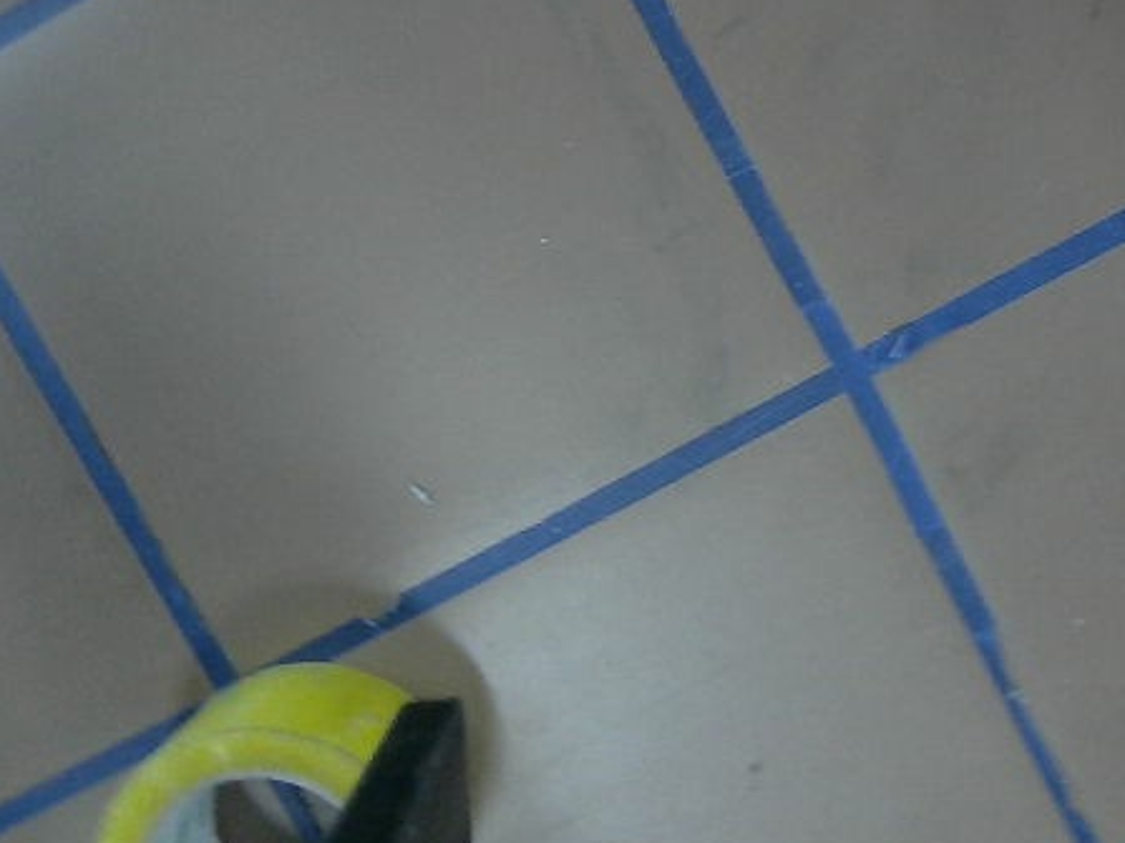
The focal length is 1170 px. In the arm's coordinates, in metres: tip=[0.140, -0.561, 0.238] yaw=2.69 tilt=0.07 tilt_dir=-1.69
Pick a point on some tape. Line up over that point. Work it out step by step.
Tape: pixel (305, 725)
Where the gripper would land: (785, 443)
Error right in the picture ≈ -0.153 m
Error up in the picture ≈ -0.080 m
Picture right, in the arm's axes = (cos(yaw), sin(yaw)) = (cos(2.69), sin(2.69)) = (-0.900, 0.436)
Picture up, in the arm's axes = (-sin(yaw), cos(yaw)) = (-0.436, -0.900)
Move = error right × picture right + error up × picture up = -0.153 × (-0.900, 0.436) + (-0.080) × (-0.436, -0.900) = (0.173, 0.005) m
New position = tip + move = (0.140, -0.561) + (0.173, 0.005) = (0.313, -0.556) m
Distance to move = √(0.173² + 0.005²) = 0.173 m
Lined up before the move (within 0.02 m)? 0.173 ≥ 0.02, so no
